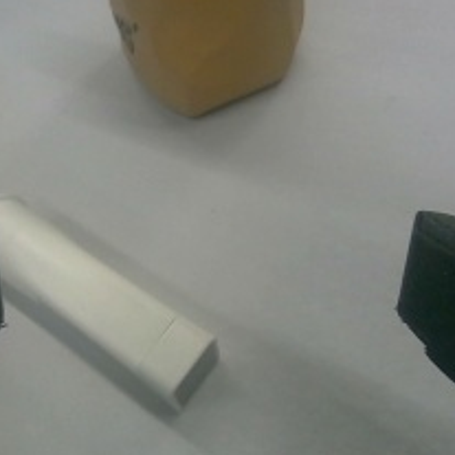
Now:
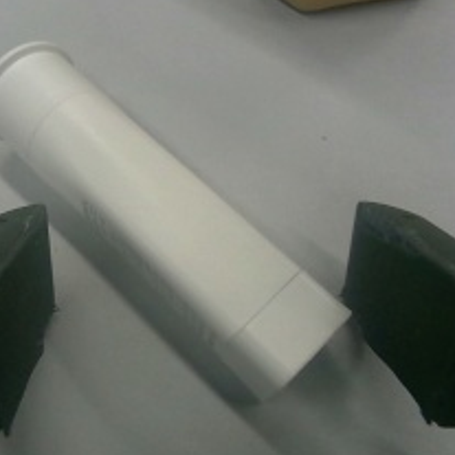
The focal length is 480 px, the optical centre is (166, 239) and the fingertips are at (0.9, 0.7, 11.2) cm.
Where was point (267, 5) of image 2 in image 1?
[166, 118]
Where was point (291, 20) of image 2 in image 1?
[184, 125]
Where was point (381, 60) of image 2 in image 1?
[253, 141]
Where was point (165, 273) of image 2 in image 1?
[90, 335]
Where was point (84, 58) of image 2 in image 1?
[40, 188]
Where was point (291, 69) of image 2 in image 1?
[186, 163]
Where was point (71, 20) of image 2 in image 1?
[28, 163]
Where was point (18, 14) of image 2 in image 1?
out of view
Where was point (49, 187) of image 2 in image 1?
[14, 289]
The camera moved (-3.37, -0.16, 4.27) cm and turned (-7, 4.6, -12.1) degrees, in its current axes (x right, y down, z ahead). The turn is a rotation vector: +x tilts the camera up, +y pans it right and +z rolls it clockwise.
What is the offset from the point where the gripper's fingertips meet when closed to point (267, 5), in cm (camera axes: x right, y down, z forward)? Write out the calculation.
Same point in image 1: (166, 118)
Lens distortion: small
Corrected for the turn = (166, 118) rotated by (7, -4.6, 12.1) degrees = (160, 52)
Disparity in x = 160 - 267 = -107 px
Pixels from centre = 160 - 166 = -6 px
Depth = (focal length * move right - pixels from centre * move ahead) / disparity = (480 * (-3.37) - (-6) * 4.27) / (-107) = (-1617.6 - (-25.62)) / (-107) = -1591.98 / (-107) = 14.9 cm
Right of the camera = (x - centre x) * depth / focal length = (267 - 166) * 14.9 / 480 = 3.1 cm
Down from the camera = (y - centre y) * depth / focal length = (5 - 239) * 14.9 / 480 = -7.3 cm
From the fingertips = (right, down, depth) - fingertips = (3.1, -7.3, 14.9) - (0.9, 0.7, 11.2) = (2.2, -8.0, 3.7) cm
Between the fingers? no
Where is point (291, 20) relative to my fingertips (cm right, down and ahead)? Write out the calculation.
Same point in image 1: (184, 125)
Lens distortion: small
Corrected for the turn = (184, 125) rotated by (7, -4.6, 12.1) degrees = (176, 64)
Disparity in x = 176 - 291 = -115 px
Pixels from centre = 176 - 166 = 10 px
Depth = (focal length * move right - pixels from centre * move ahead) / disparity = (480 * (-3.37) - 10 * 4.27) / (-115) = (-1617.6 - 42.7) / (-115) = -1660.3 / (-115) = 14.4 cm
Right of the camera = (x - centre x) * depth / focal length = (291 - 166) * 14.4 / 480 = 3.8 cm
Down from the camera = (y - centre y) * depth / focal length = (20 - 239) * 14.4 / 480 = -6.6 cm
From the fingertips = (right, down, depth) - fingertips = (3.8, -6.6, 14.4) - (0.9, 0.7, 11.2) = (2.9, -7.3, 3.2) cm
Between the fingers? no
